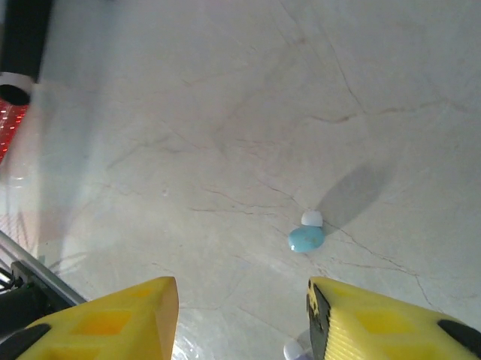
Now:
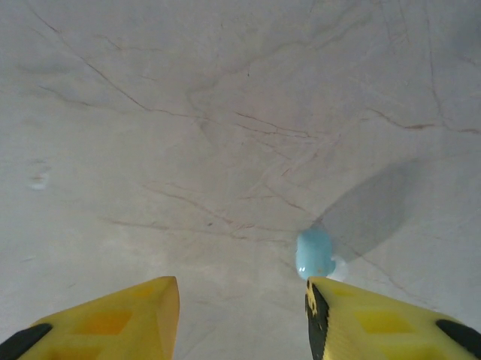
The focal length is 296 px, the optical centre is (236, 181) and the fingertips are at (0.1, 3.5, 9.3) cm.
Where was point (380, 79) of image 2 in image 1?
[310, 95]
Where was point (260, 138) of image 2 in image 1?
[248, 151]
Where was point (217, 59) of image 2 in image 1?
[222, 113]
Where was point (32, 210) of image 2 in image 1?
[164, 206]
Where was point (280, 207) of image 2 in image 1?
[267, 191]
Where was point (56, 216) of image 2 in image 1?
[172, 208]
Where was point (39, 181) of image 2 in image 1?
[165, 192]
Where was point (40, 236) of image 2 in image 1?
[168, 219]
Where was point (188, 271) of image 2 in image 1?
[227, 236]
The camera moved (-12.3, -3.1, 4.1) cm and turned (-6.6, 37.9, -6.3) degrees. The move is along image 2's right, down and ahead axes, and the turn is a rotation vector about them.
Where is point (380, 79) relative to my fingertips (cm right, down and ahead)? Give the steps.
Match in image 1: (310, 95)
Lens distortion: small
Without the rotation = (310, 95) rotated by (6.6, -37.9, 6.3) degrees = (117, 48)
Parallax in x = 117 − 380 = -263 px
Pixels from centre = 117 − 236 = -119 px
Depth = (focal length × move right − pixels from centre × move ahead) ÷ parallax = (296 × (-12.3) − (-119) × 4.1) ÷ (-263) = (-3640.8 − (-487.9)) ÷ (-263) = -3152.9 ÷ (-263) = 12.0 cm
Right of the camera = (x − centre x) × depth ÷ focal length = (380 − 236) × 12.0 ÷ 296 = 5.8 cm
Down from the camera = (y − centre y) × depth ÷ focal length = (79 − 181) × 12.0 ÷ 296 = -4.1 cm
From the fingertips = (right, down, depth) − fingertips = (5.8, -4.1, 12.0) − (0.1, 3.5, 9.3) = (5.7, -7.6, 2.7) cm
Between the fingers? no
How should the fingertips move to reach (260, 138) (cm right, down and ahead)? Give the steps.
Match in image 1: (248, 151)
Lens distortion: small
Without the rotation = (248, 151) rotated by (6.6, -37.9, 6.3) degrees = (29, 93)
Parallax in x = 29 − 260 = -231 px
Pixels from centre = 29 − 236 = -207 px
Depth = (focal length × move right − pixels from centre × move ahead) ÷ parallax = (296 × (-12.3) − (-207) × 4.1) ÷ (-231) = (-3640.8 − (-848.7)) ÷ (-231) = -2792.1 ÷ (-231) = 12.1 cm
Right of the camera = (x − centre x) × depth ÷ focal length = (260 − 236) × 12.1 ÷ 296 = 1.0 cm
Down from the camera = (y − centre y) × depth ÷ focal length = (138 − 181) × 12.1 ÷ 296 = -1.8 cm
From the fingertips = (right, down, depth) − fingertips = (1.0, -1.8, 12.1) − (0.1, 3.5, 9.3) = (0.9, -5.3, 2.8) cm
Between the fingers? no
